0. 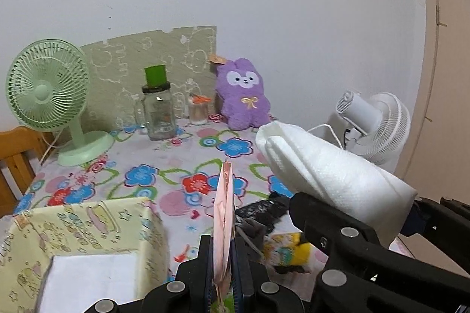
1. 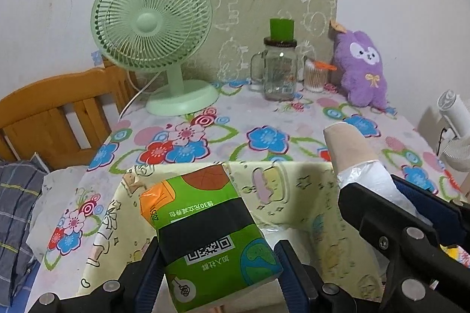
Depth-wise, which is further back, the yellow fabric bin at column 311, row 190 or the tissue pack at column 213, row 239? the yellow fabric bin
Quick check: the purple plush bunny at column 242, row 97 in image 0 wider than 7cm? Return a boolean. true
